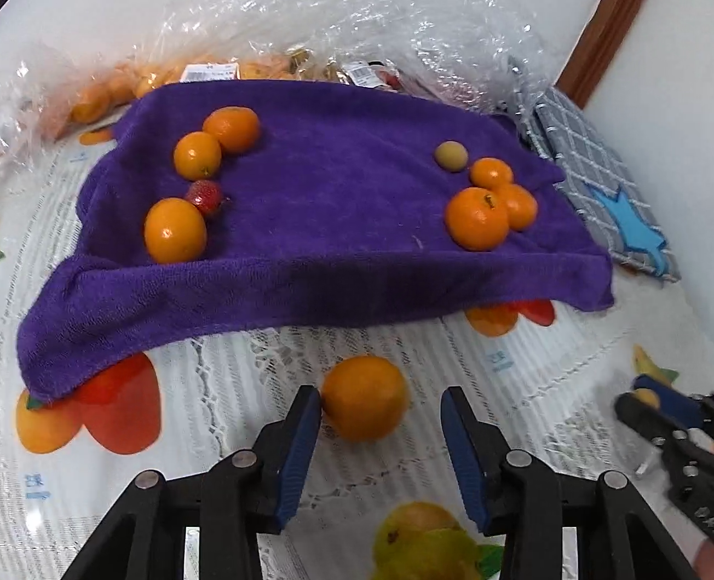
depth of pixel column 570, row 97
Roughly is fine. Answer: 51 cm.
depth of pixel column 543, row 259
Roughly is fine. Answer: 18 cm.
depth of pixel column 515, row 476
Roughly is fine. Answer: 6 cm.
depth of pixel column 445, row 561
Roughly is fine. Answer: 10 cm.
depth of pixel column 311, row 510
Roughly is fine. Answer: 11 cm.
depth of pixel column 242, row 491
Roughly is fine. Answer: 6 cm.
